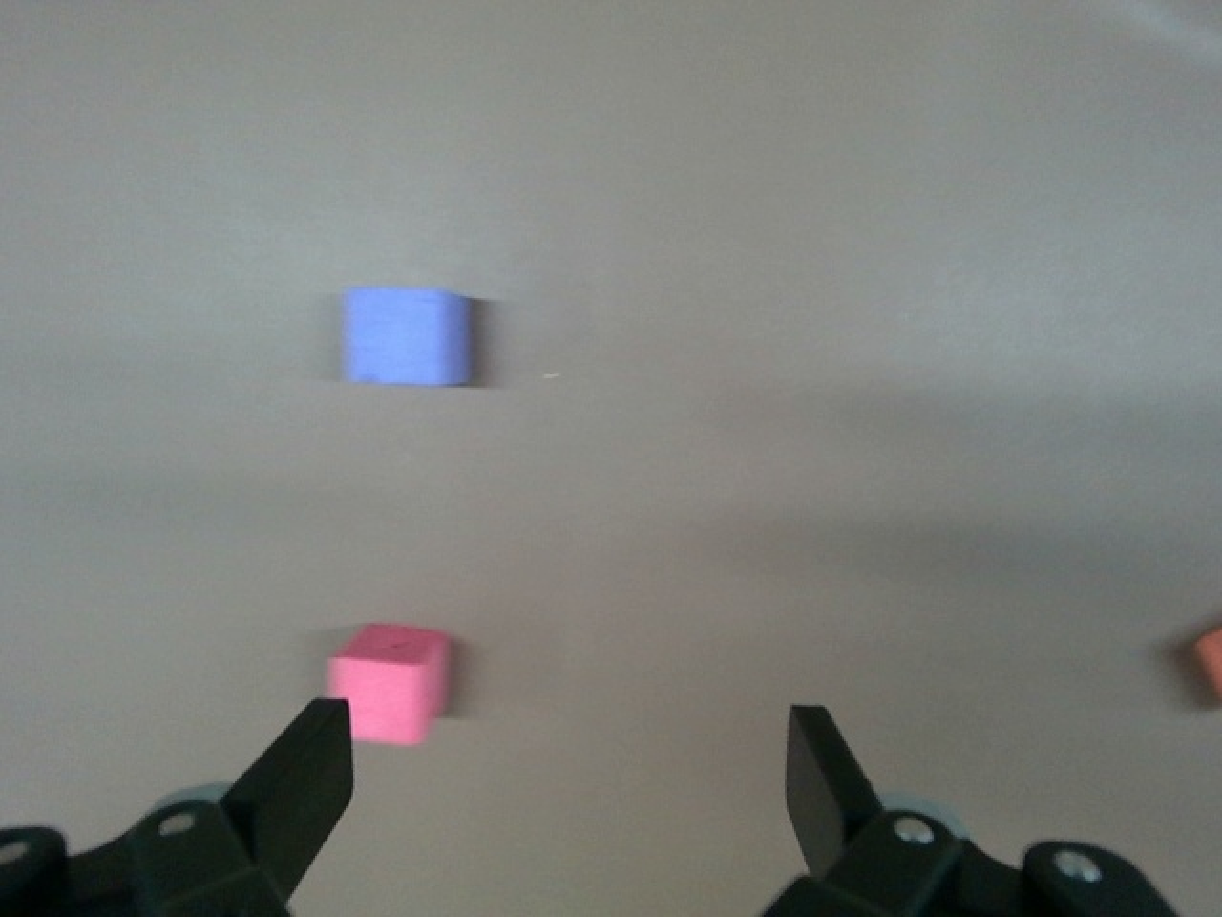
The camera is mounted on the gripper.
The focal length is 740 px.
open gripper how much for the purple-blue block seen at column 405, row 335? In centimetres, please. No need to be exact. 8cm
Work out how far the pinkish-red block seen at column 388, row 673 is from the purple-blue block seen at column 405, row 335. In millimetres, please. 223mm
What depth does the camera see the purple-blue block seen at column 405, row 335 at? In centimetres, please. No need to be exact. 45cm
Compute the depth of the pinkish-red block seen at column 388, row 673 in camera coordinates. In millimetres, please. 492mm
